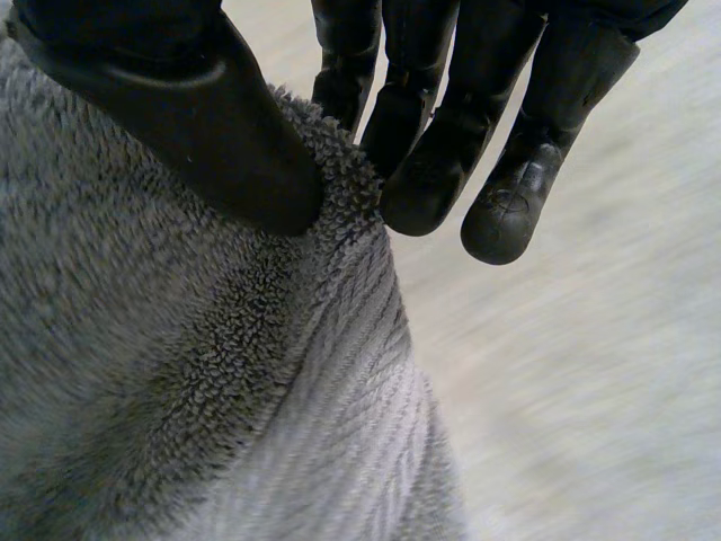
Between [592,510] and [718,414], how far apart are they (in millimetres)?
167

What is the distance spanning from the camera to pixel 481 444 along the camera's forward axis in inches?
20.70

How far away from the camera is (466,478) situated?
526 mm

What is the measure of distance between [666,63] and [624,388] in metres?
0.380

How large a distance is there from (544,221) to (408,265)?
0.173 meters

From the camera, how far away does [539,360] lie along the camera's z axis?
0.518 m

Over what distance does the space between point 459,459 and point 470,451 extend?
0.017 meters

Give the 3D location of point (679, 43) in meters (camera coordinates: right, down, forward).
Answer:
(0.378, -0.261, 0.514)

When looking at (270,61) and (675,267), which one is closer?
(675,267)

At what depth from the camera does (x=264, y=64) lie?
26.43 inches

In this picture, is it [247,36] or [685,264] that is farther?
[247,36]

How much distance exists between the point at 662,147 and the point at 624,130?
0.045 metres

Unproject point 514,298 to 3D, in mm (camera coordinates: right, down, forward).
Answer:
(190, 38, 533)

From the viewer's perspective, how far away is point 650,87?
51.7 cm

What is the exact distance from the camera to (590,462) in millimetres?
492

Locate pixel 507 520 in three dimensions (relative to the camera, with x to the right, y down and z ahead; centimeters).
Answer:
(17.5, 29.3, 50.9)

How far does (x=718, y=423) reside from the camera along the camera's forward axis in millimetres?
463

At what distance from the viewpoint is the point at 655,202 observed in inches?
19.79

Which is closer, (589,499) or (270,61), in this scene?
(589,499)

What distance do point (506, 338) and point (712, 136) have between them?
322mm

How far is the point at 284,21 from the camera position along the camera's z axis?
668mm
